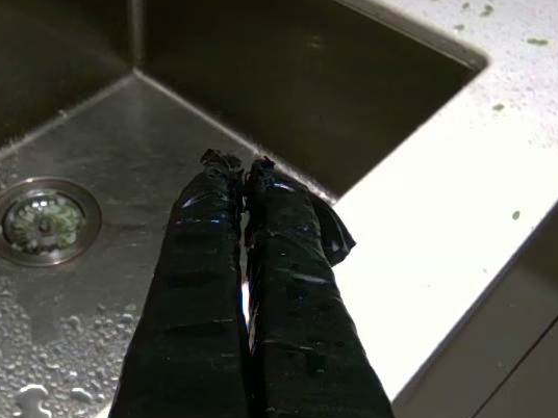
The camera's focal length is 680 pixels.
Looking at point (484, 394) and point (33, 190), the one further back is point (484, 394).
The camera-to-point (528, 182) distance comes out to 463 mm.
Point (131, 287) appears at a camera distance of 620 mm.
